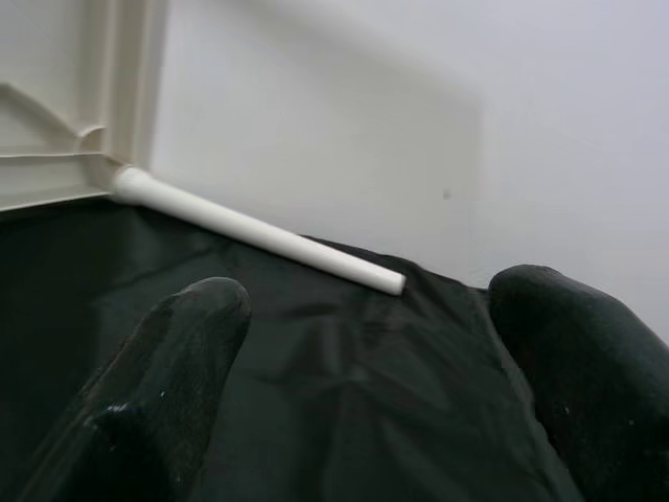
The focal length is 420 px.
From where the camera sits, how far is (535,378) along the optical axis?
83 millimetres

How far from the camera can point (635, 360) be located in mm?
62

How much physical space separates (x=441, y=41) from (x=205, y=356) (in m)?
0.460

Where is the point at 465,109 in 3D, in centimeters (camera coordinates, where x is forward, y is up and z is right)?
(46.7, 15.1, 14.5)

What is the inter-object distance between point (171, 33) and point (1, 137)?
0.199 m

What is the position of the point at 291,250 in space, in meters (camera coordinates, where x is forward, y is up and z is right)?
(0.494, -0.005, -0.051)

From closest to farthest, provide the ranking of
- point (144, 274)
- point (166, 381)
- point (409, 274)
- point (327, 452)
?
point (166, 381)
point (327, 452)
point (144, 274)
point (409, 274)

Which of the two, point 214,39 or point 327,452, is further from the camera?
point 214,39

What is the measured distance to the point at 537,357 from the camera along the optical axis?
8.3 centimetres

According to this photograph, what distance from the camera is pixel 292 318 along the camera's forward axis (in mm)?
378

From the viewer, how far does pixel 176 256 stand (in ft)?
1.428

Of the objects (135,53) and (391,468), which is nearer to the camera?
(391,468)

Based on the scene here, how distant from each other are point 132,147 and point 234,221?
0.148 metres

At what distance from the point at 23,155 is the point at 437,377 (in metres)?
0.423

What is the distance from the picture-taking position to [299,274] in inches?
19.42

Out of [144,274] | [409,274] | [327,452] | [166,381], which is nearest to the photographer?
[166,381]

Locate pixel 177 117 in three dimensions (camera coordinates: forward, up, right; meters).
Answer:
(0.512, 0.156, -0.191)

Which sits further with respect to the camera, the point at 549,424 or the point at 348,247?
the point at 348,247

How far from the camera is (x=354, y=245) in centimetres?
55.4

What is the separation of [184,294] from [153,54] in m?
0.460

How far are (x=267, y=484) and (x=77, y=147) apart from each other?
1.306ft

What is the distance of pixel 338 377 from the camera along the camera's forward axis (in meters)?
0.308

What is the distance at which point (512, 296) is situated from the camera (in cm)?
9.3
